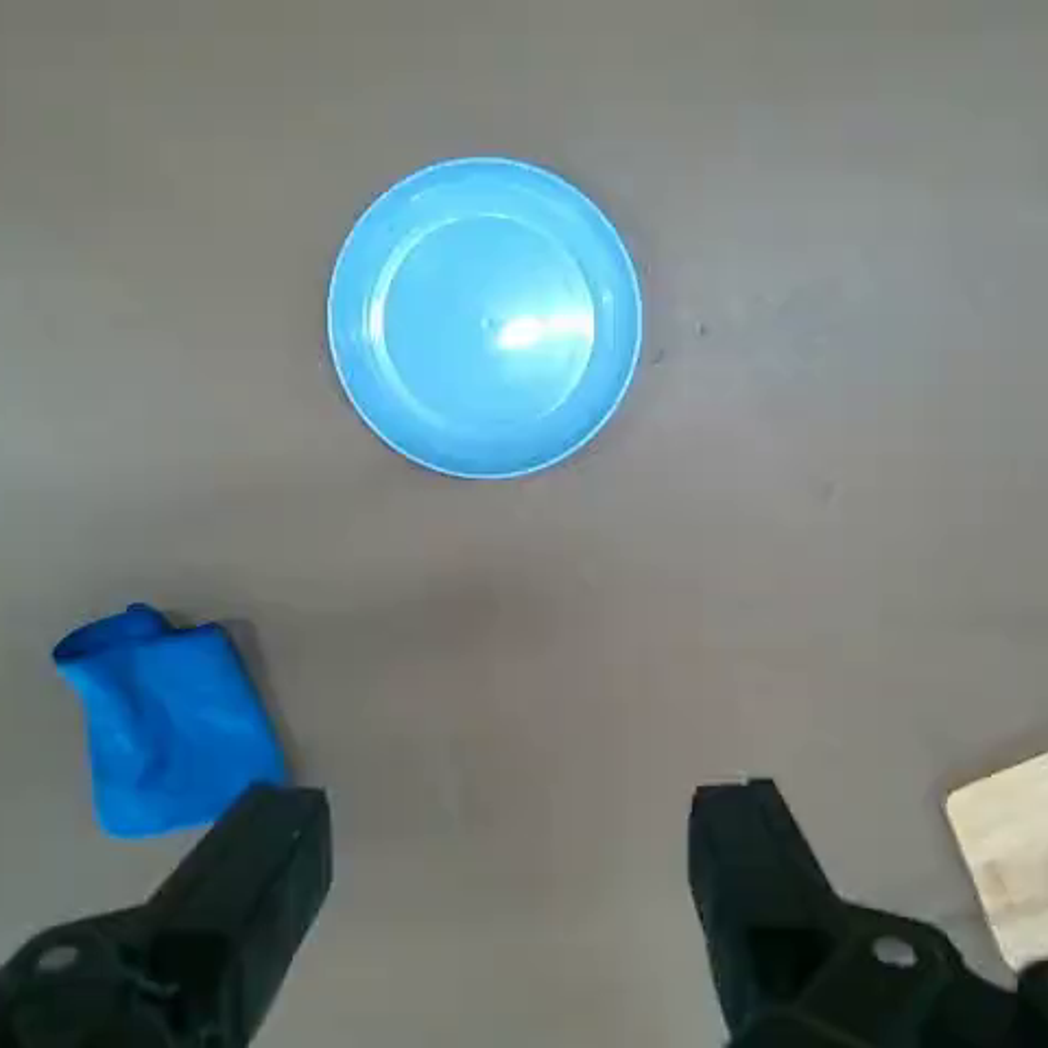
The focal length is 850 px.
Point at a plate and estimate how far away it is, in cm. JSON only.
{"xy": [483, 304], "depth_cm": 54.3}
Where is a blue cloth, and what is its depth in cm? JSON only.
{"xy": [182, 736], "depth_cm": 57.1}
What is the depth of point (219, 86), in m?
0.53
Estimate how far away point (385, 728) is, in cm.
60.1
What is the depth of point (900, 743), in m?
0.61
